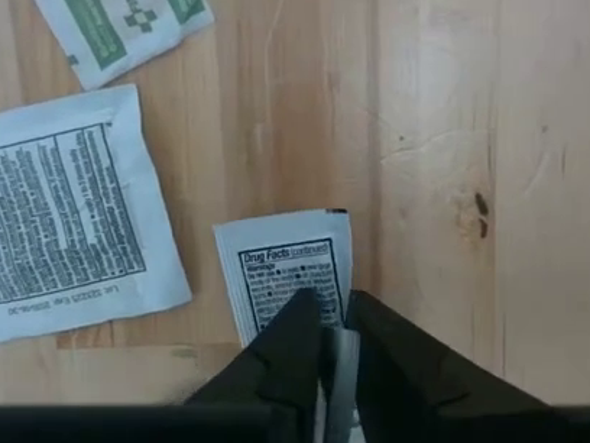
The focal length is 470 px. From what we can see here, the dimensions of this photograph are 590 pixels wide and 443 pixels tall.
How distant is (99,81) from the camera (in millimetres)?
98

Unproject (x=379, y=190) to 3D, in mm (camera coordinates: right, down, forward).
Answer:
(18, -7, 103)

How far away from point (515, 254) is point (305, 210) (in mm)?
48

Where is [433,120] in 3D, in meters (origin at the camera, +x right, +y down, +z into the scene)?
(0.029, -0.021, 0.101)

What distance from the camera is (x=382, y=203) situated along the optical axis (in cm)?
10.4

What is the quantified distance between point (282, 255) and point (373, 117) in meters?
0.035

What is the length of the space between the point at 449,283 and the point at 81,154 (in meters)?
0.085

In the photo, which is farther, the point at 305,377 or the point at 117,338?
the point at 117,338

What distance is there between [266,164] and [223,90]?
1.8 cm

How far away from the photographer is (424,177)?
0.103m

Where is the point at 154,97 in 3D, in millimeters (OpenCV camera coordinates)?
(-30, -26, 99)

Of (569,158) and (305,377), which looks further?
(569,158)

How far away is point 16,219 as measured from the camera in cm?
10.2

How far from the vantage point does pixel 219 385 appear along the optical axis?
6.3 cm

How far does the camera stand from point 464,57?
9.9cm

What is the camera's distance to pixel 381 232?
0.105 m

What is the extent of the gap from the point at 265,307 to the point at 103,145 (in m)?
0.049

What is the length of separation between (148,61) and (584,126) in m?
0.094

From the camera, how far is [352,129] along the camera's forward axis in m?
0.101

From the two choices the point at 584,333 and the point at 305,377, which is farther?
the point at 584,333

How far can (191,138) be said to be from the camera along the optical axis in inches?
3.96
